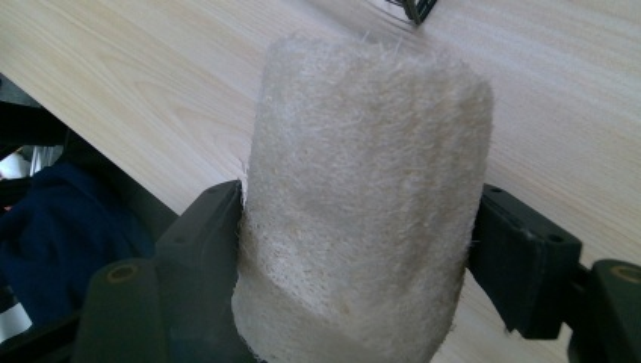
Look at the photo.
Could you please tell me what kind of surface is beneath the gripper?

A light wood-grain tabletop

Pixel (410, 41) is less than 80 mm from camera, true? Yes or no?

No.

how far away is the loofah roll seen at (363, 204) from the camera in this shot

The loofah roll seen at (363, 204) lies at roughly 67 mm from the camera.

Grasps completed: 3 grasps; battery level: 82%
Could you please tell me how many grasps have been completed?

3 grasps

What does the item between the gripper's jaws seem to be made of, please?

Rough, pale natural fibre

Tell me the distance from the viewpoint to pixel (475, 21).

The estimated depth of pixel (475, 21) from the camera is 162 mm.

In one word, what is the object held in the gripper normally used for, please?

Scrubbing

